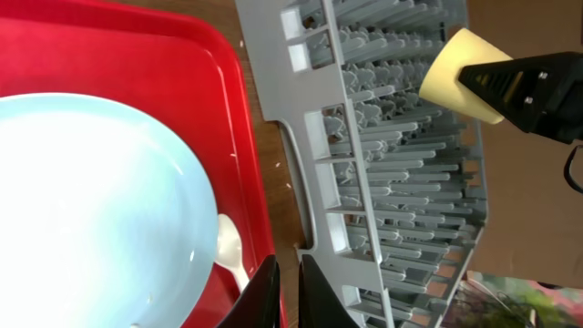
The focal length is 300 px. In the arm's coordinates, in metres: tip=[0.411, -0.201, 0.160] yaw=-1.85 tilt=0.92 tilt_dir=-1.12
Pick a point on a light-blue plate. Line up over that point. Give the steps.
Light-blue plate: pixel (107, 205)
Spot straight below the gripper: (127, 225)
Gap right in the picture ≈ -0.014 m
Gap up in the picture ≈ 0.015 m
Picture right, in the arm's axes = (cos(yaw), sin(yaw)) = (cos(-1.85), sin(-1.85)) = (-0.276, -0.961)
Picture up, in the arm's axes = (-sin(yaw), cos(yaw)) = (0.961, -0.276)
Move = gap right × picture right + gap up × picture up = -0.014 × (-0.276, -0.961) + 0.015 × (0.961, -0.276) = (0.018, 0.009) m
Target = tip + move = (0.411, -0.201) + (0.018, 0.009) = (0.429, -0.192) m
Distance to move = √(0.018² + 0.009²) = 0.02012 m
Lined up before the move (within 0.02 m)? 0.02012 ≥ 0.02, so no
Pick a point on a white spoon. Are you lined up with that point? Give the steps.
White spoon: pixel (230, 247)
Spot straight below the gripper: (127, 225)
Gap right in the picture ≈ 0.084 m
Gap up in the picture ≈ -0.023 m
Picture right, in the arm's axes = (cos(yaw), sin(yaw)) = (cos(-1.85), sin(-1.85)) = (-0.276, -0.961)
Picture up, in the arm's axes = (-sin(yaw), cos(yaw)) = (0.961, -0.276)
Move = gap right × picture right + gap up × picture up = 0.084 × (-0.276, -0.961) + (-0.023) × (0.961, -0.276) = (-0.045, -0.074) m
Target = tip + move = (0.411, -0.201) + (-0.045, -0.074) = (0.366, -0.275) m
Distance to move = √((-0.045)² + (-0.074)²) = 0.087 m
Lined up (within 0.02 m)? 0.087 ≥ 0.02, so no
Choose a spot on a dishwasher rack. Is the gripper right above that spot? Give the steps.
Dishwasher rack: pixel (357, 144)
Spot straight below the gripper: (127, 225)
Gap right in the picture ≈ 0.154 m
Gap up in the picture ≈ 0.069 m
Picture right, in the arm's axes = (cos(yaw), sin(yaw)) = (cos(-1.85), sin(-1.85)) = (-0.276, -0.961)
Picture up, in the arm's axes = (-sin(yaw), cos(yaw)) = (0.961, -0.276)
Move = gap right × picture right + gap up × picture up = 0.154 × (-0.276, -0.961) + 0.069 × (0.961, -0.276) = (0.024, -0.167) m
Target = tip + move = (0.411, -0.201) + (0.024, -0.167) = (0.435, -0.368) m
Distance to move = √(0.024² + (-0.167)²) = 0.169 m
Lined up (within 0.02 m)? 0.169 ≥ 0.02, so no
